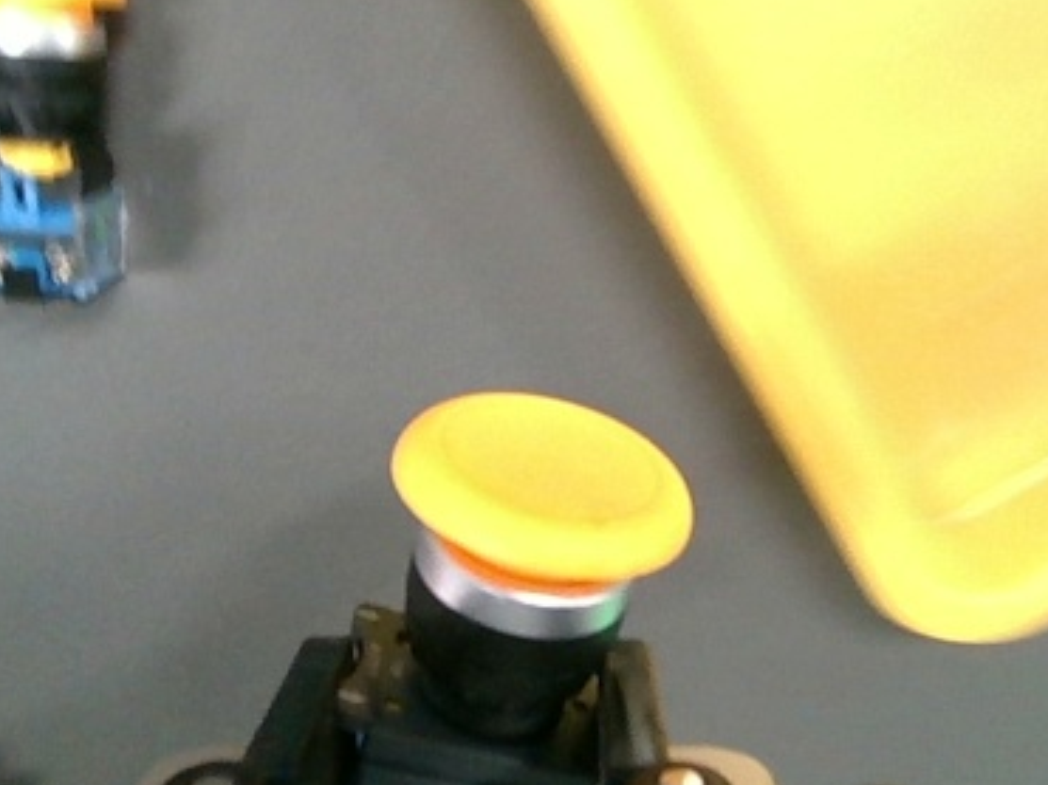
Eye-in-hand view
> How far back from the lens is the yellow-capped button @ x=549, y=489, in cm? Return JSON.
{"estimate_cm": 13.9}
